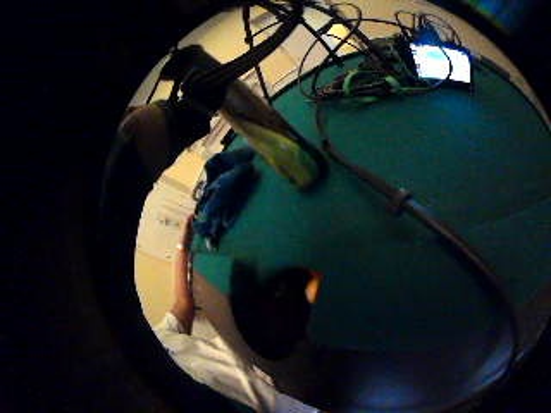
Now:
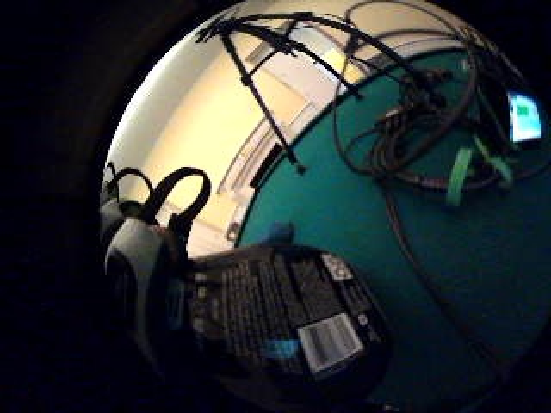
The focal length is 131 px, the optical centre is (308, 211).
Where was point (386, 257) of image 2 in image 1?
[313, 138]
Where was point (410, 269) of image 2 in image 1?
[327, 138]
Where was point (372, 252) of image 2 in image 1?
[306, 138]
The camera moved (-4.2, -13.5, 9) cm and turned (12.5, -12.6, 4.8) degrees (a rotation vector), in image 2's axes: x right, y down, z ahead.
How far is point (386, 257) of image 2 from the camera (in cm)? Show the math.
Same point in image 1: (313, 138)
Lens distortion: too large to triangulate
Depth ≈ 13.1 cm
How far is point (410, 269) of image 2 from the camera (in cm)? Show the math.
Same point in image 1: (327, 138)
Lens distortion: too large to triangulate
Depth ≈ 10.3 cm
